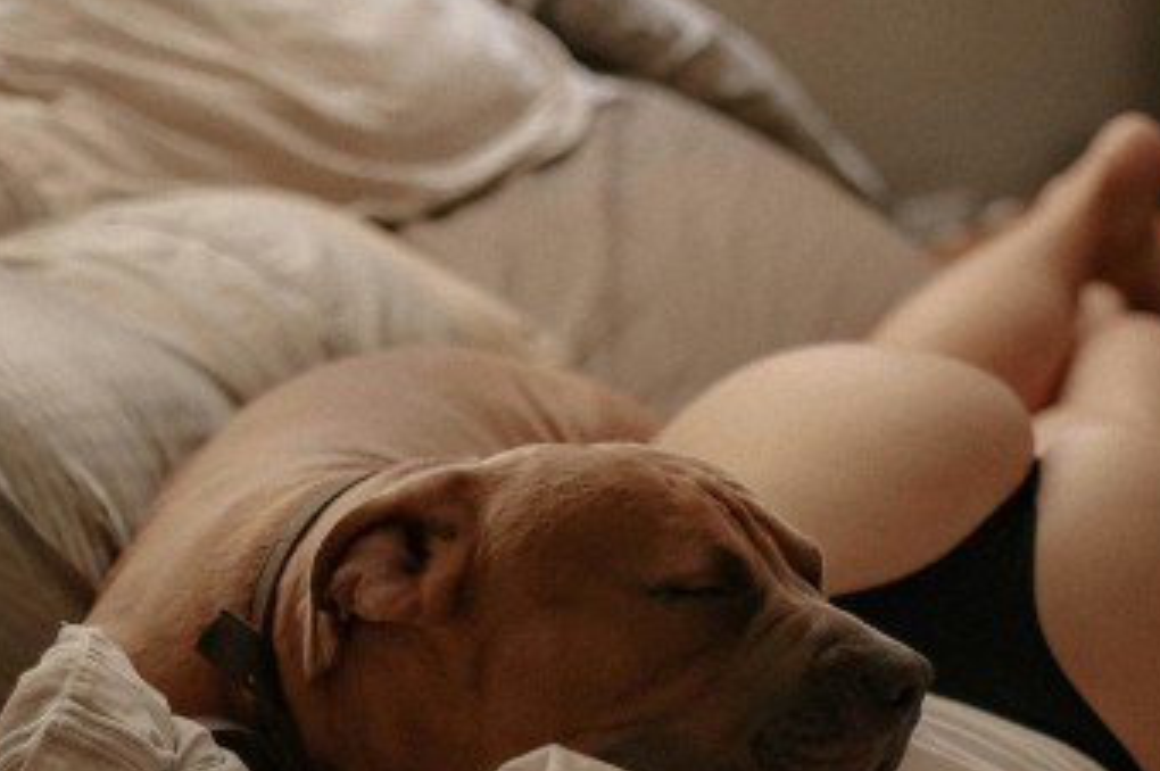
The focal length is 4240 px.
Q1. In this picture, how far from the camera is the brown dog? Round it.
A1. Around 194 cm.

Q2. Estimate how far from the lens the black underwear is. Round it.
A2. The depth is 207 cm.

